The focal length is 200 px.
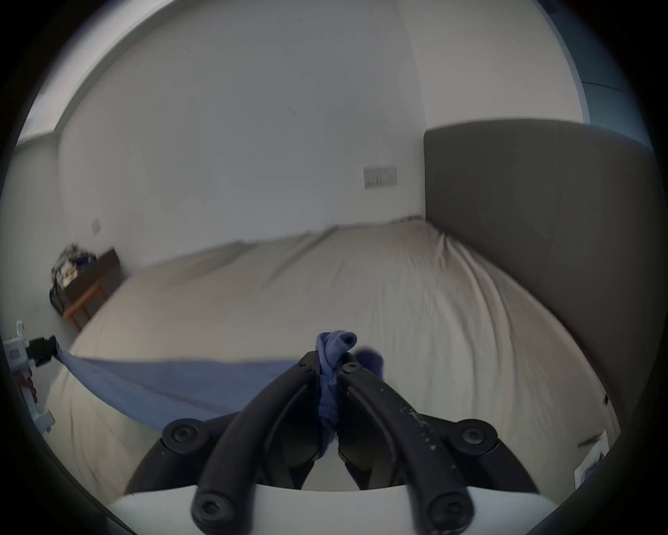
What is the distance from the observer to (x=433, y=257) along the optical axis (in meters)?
0.651

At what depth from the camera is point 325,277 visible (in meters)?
0.624

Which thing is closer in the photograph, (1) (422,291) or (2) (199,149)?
(1) (422,291)

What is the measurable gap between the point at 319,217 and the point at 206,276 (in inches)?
24.48

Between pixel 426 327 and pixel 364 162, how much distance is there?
0.815m

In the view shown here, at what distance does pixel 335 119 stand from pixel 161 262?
137.7 cm

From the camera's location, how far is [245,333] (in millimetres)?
443

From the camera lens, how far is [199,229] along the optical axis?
95.3 cm

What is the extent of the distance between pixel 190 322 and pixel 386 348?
0.563 meters

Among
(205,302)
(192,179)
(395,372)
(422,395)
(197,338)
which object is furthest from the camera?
(192,179)

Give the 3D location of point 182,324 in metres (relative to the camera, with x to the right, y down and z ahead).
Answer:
(-0.472, 0.175, 0.482)

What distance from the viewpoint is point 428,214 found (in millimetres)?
961

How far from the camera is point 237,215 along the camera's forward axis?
3.108ft

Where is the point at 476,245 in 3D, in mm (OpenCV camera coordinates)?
(538, -87, 622)

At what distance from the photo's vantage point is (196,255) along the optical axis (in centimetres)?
97.7

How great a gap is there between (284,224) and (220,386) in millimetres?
842

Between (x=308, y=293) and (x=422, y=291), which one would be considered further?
(x=308, y=293)

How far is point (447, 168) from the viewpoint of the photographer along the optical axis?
69.1 centimetres

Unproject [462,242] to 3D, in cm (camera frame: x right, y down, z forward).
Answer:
(53.5, -10.6, 71.2)

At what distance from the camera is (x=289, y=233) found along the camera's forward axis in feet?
3.380

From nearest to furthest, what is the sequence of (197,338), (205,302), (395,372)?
1. (395,372)
2. (197,338)
3. (205,302)

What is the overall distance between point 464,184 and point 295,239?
2.630 ft
